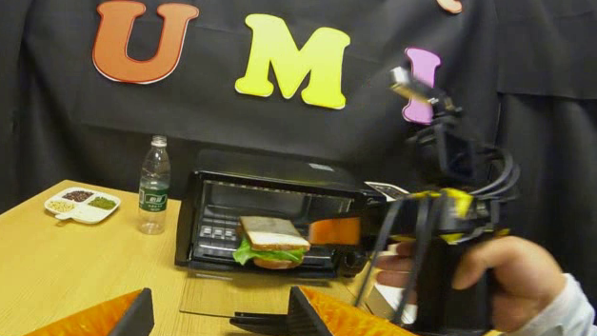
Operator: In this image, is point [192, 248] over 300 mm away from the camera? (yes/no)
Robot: Yes
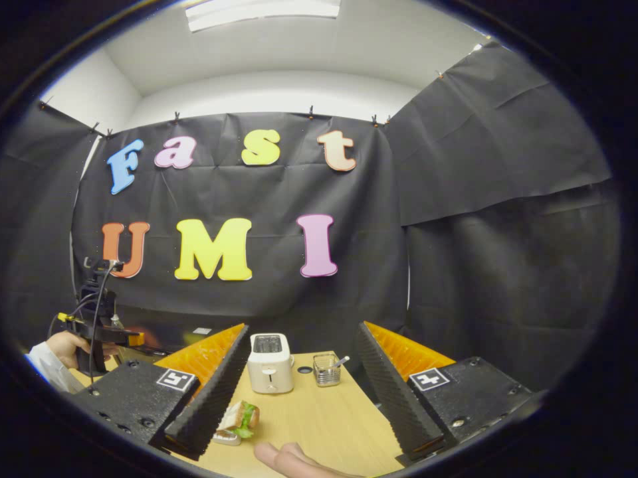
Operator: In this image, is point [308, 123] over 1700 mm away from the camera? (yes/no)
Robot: No
